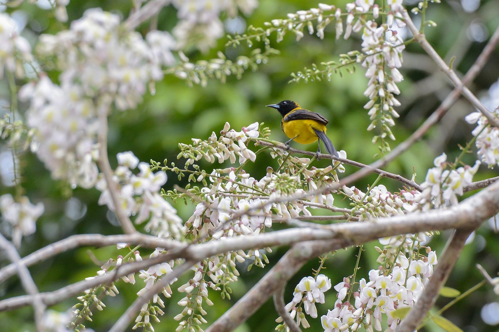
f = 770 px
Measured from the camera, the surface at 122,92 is 111.5 centimeters away.
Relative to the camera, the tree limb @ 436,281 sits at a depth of 139.2 centimeters.
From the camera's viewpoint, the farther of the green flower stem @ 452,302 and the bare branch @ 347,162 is the bare branch.
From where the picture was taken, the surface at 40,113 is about 111.5 centimeters away.
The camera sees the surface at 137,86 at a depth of 112.0 centimeters.
